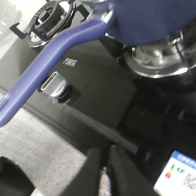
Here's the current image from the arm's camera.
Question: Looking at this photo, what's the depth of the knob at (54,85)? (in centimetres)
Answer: 45.3 centimetres

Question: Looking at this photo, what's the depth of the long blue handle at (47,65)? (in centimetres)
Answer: 26.1 centimetres

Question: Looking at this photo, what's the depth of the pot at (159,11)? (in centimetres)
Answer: 26.7 centimetres

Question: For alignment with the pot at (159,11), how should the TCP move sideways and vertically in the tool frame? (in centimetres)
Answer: right 6.0 centimetres and up 6.8 centimetres

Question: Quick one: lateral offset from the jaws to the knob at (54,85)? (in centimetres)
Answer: left 9.6 centimetres

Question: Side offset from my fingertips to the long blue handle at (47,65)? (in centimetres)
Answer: left 6.3 centimetres

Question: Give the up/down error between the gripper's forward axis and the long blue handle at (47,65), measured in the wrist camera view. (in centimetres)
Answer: up 1.3 centimetres

